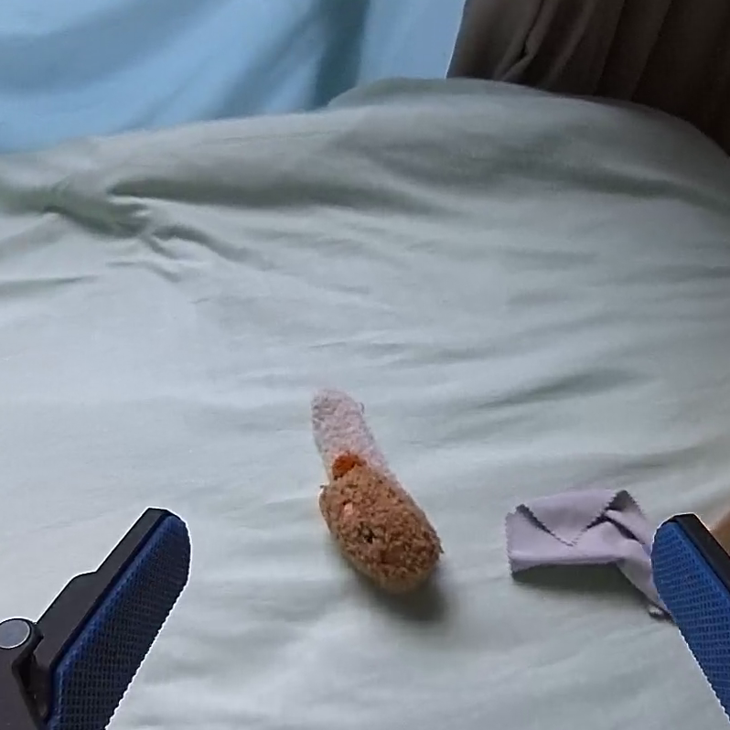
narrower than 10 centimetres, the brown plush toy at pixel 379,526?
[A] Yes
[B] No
[A]
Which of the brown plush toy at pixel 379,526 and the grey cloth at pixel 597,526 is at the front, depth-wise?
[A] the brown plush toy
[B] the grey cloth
[A]
